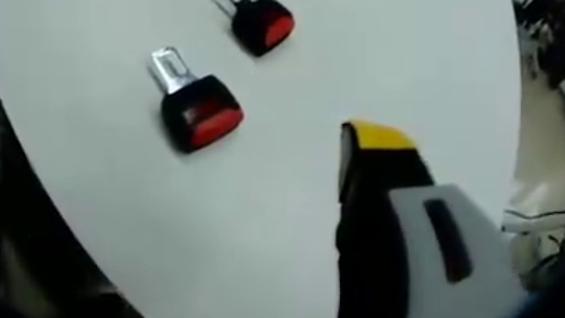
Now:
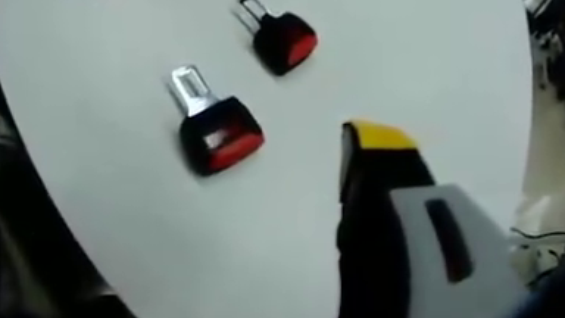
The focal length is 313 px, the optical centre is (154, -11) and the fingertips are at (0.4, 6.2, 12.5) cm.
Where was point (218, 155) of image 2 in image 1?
[198, 130]
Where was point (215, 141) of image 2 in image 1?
[193, 115]
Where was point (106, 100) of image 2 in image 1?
[90, 83]
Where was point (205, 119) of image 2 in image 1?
[184, 96]
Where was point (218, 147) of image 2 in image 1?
[197, 122]
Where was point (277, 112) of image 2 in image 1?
[256, 91]
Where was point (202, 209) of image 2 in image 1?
[186, 189]
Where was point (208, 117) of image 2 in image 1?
[187, 93]
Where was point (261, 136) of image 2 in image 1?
[239, 112]
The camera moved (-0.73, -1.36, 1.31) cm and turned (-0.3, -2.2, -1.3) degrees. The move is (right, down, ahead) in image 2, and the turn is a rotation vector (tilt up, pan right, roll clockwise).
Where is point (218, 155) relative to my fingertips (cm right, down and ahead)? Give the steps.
Same point in image 1: (198, 130)
Lens distortion: too large to triangulate
Depth by eye ≈ 18.5 cm
Right of the camera ≈ 4.3 cm
Down from the camera ≈ 11.1 cm
Offset = (right, down, depth) - fingertips = (4.3, 11.1, 18.5) - (0.4, 6.2, 12.5) = (3.9, 4.9, 6.0) cm
Would closing now pinch that exact spot? no
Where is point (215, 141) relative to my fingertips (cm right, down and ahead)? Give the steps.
Same point in image 1: (193, 115)
Lens distortion: too large to triangulate
Depth by eye ≈ 19.0 cm
Right of the camera ≈ 4.1 cm
Down from the camera ≈ 10.2 cm
Offset = (right, down, depth) - fingertips = (4.1, 10.2, 19.0) - (0.4, 6.2, 12.5) = (3.7, 4.0, 6.5) cm
Would closing now pinch that exact spot? no
